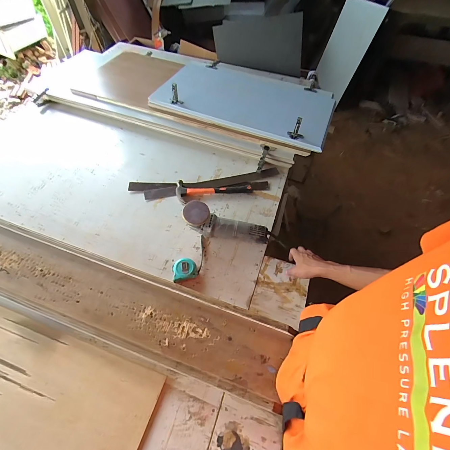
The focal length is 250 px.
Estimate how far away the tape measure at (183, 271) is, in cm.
70.3
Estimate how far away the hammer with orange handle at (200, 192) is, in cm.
88.3
